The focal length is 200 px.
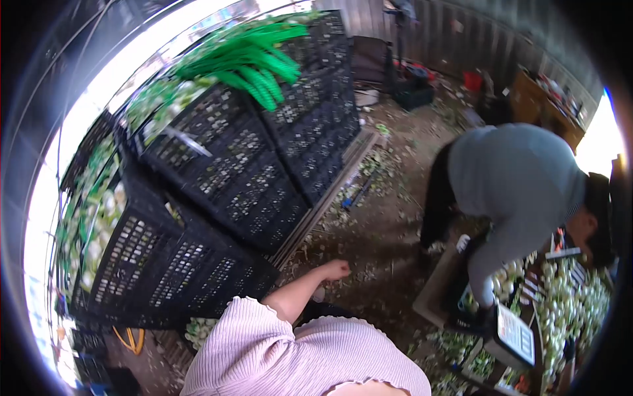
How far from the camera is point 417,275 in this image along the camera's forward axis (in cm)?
128.9

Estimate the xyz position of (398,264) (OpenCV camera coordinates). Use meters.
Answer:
(0.628, 0.437, 1.367)

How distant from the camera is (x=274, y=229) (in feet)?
4.470

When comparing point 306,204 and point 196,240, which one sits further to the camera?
point 306,204

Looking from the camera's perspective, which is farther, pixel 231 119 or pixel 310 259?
pixel 310 259

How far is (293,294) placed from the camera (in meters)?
0.395

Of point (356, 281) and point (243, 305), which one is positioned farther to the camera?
point (356, 281)

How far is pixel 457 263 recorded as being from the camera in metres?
0.893

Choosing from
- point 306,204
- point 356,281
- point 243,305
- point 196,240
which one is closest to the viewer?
point 243,305

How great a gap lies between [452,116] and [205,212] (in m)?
2.796

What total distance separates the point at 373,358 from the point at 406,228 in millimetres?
1447

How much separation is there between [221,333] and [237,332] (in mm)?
18

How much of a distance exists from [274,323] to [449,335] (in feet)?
4.678

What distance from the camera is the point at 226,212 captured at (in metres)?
0.940

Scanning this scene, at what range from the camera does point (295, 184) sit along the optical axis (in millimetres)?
1291

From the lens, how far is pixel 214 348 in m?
0.136

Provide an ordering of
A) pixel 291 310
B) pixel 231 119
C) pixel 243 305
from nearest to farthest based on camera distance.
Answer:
1. pixel 243 305
2. pixel 291 310
3. pixel 231 119

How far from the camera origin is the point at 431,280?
105.9 cm

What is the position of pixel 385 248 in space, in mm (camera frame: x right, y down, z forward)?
(546, 329, 1454)

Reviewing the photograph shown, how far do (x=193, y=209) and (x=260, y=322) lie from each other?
842 millimetres

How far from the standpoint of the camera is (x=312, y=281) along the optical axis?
1.531ft

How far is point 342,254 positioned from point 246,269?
75.7 cm

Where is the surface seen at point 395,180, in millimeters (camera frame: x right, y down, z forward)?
(740, -225, 1729)
